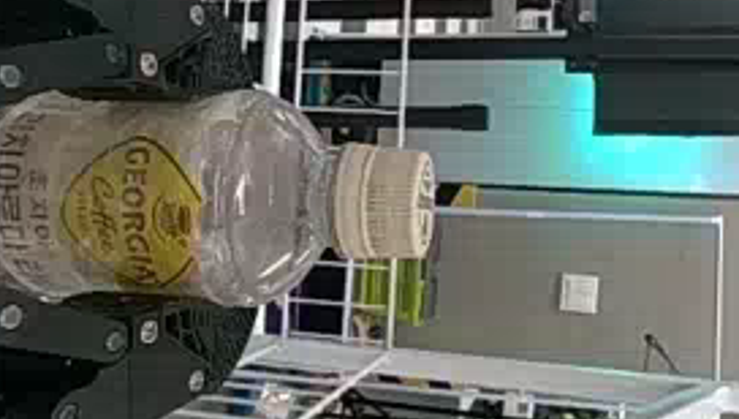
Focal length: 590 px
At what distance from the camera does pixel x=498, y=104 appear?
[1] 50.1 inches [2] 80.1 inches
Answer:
[2] 80.1 inches
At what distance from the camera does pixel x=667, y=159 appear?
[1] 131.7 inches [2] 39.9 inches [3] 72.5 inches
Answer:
[3] 72.5 inches
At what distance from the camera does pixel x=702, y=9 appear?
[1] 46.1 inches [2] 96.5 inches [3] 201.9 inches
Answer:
[1] 46.1 inches
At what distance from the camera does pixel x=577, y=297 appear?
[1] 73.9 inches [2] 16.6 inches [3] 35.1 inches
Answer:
[1] 73.9 inches
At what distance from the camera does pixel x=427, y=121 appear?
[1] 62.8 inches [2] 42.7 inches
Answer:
[1] 62.8 inches
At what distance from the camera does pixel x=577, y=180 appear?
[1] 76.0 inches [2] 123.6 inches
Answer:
[1] 76.0 inches
